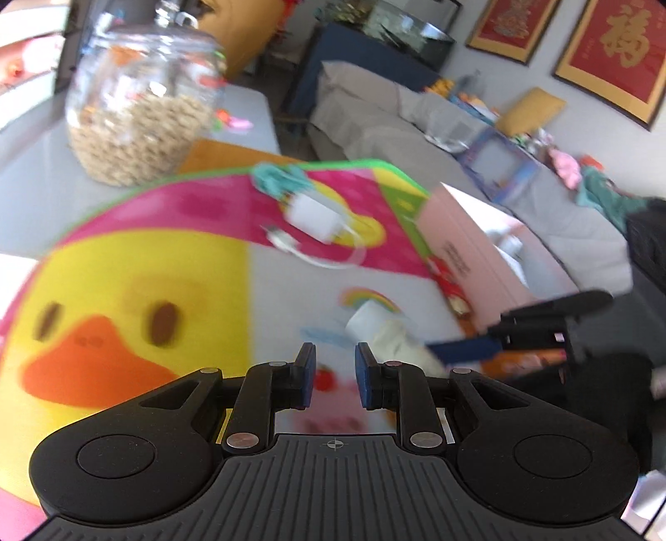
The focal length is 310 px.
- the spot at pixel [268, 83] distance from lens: 3.035 m
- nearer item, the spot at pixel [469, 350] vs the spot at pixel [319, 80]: The spot at pixel [469, 350]
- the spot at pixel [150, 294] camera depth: 0.170 m
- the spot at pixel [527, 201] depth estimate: 1.130 m
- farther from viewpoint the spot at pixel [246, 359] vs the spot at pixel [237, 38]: The spot at pixel [237, 38]
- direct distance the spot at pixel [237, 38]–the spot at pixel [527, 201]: 1.787 m
